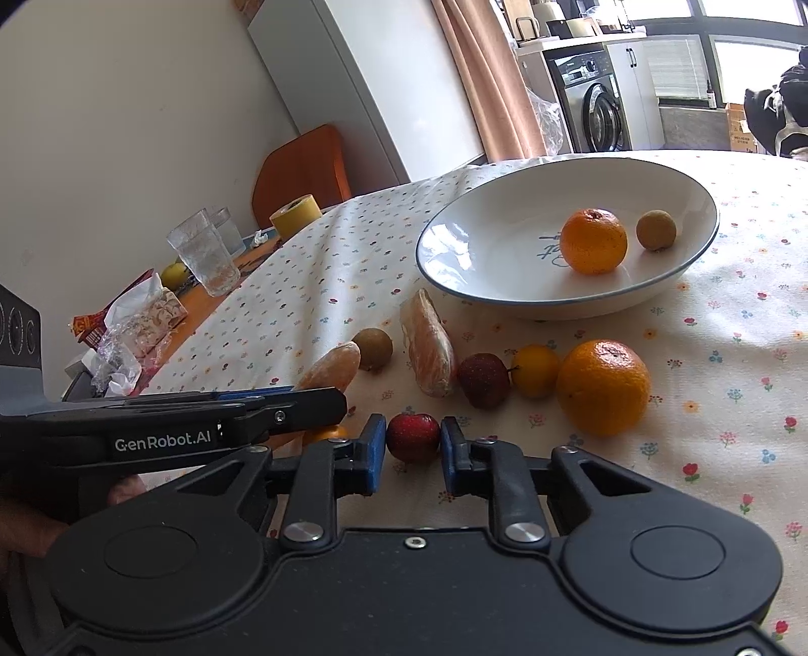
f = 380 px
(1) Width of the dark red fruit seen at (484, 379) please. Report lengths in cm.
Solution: 2.3
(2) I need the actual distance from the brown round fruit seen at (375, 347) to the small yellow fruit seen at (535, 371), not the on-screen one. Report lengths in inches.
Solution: 3.9
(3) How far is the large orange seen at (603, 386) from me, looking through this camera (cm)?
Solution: 12.5
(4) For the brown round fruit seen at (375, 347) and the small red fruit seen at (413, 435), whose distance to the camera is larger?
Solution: brown round fruit
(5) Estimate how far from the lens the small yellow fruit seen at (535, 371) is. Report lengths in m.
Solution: 0.161
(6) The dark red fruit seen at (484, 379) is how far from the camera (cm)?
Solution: 16.7
